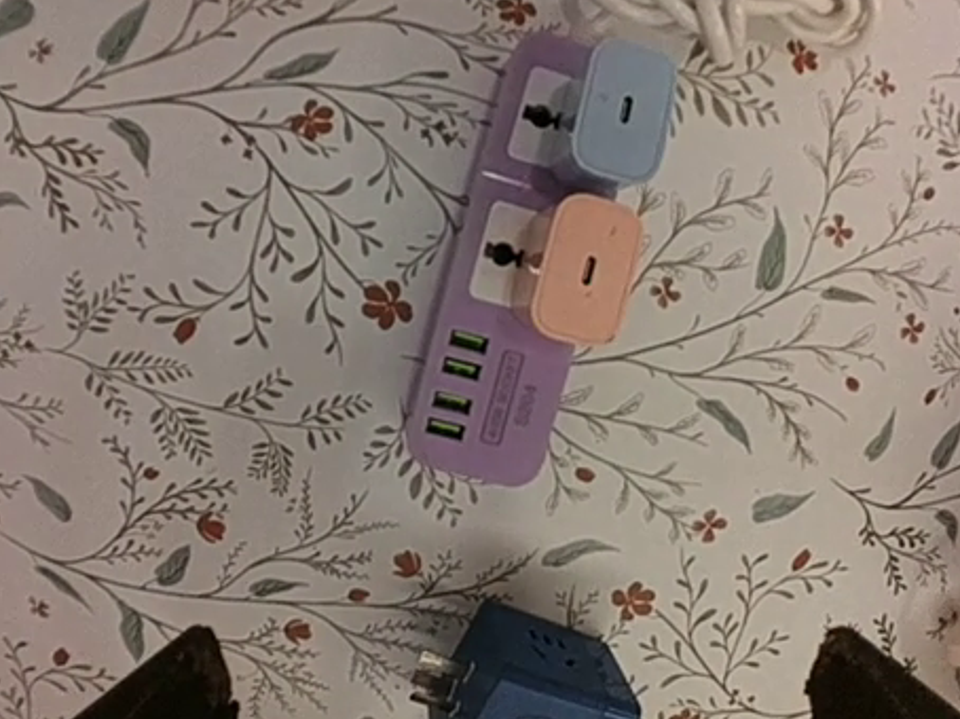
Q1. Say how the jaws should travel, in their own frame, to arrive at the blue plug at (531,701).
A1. Right 0.4 cm / down 13.2 cm / forward 8.6 cm

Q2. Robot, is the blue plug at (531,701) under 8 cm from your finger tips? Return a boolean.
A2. False

